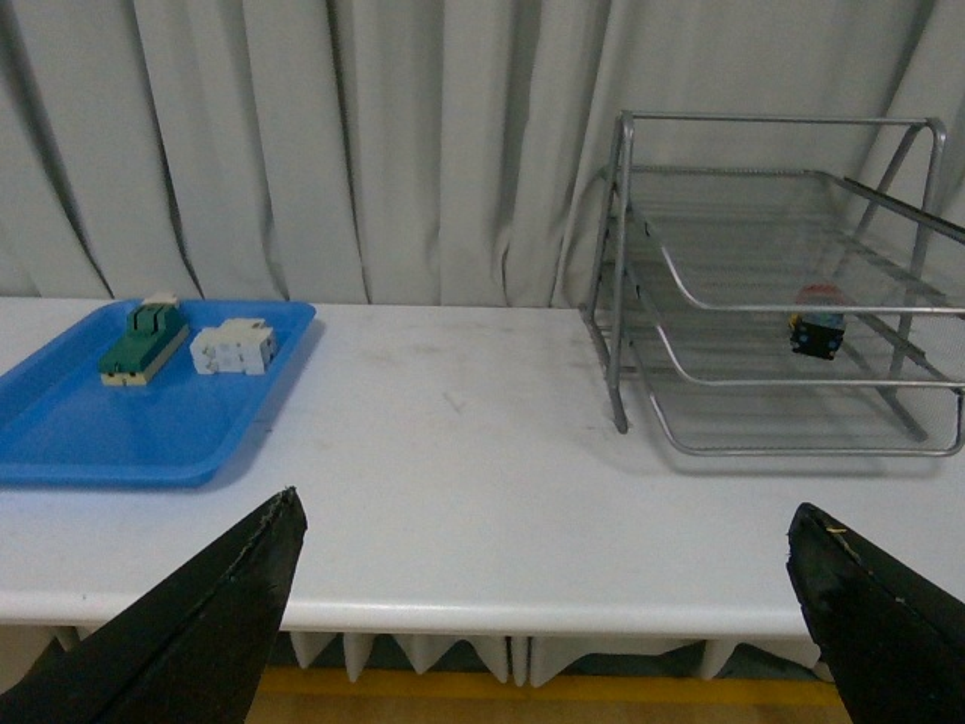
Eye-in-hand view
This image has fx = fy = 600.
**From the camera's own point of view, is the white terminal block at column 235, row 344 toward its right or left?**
Left.

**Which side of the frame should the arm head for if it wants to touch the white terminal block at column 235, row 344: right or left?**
Left.

